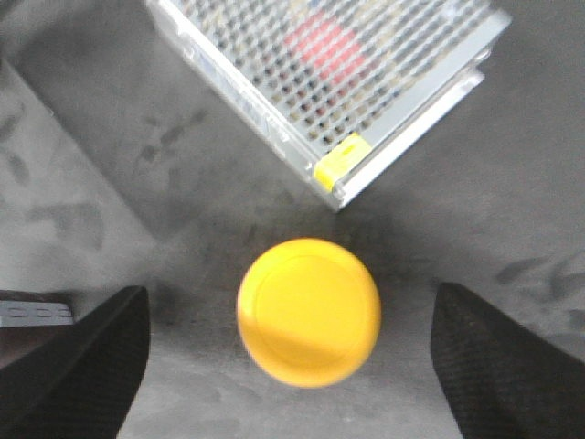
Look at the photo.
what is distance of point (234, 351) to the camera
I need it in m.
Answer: It's roughly 0.191 m from the lens.
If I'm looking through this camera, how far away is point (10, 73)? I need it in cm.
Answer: I'd estimate 22.4 cm.
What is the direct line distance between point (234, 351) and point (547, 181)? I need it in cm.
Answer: The distance is about 16.1 cm.
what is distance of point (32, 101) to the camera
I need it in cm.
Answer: Around 22.0 cm.
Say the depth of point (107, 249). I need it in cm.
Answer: Roughly 20.2 cm from the viewpoint.
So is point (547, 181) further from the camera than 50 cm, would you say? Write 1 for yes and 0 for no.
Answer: 0
